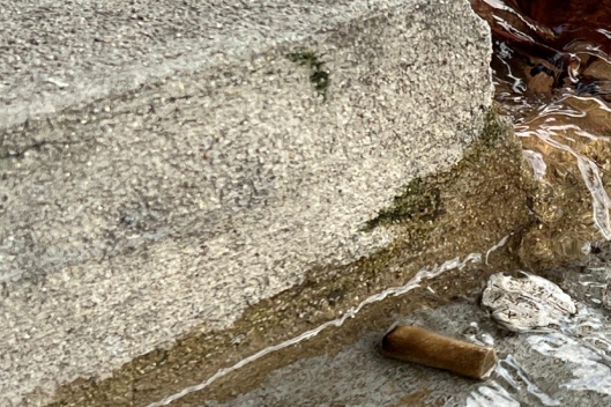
estimated depth of the cigarette butt: 39.2cm.
the cigarette butt overall length: 2.2cm.
